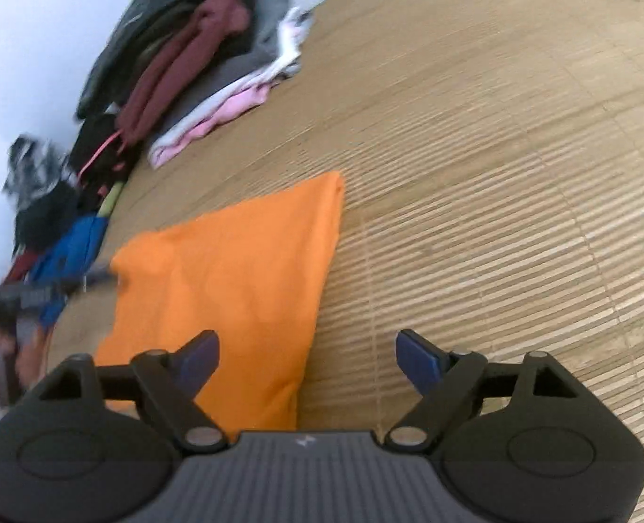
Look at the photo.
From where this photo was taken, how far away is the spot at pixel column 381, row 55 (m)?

Depth: 0.290 m.

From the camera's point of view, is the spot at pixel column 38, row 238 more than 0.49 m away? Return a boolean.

true

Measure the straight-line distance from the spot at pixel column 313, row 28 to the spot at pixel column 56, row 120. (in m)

They're about 0.787 m apart.

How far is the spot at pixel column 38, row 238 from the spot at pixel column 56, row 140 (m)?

Approximately 0.350 m.

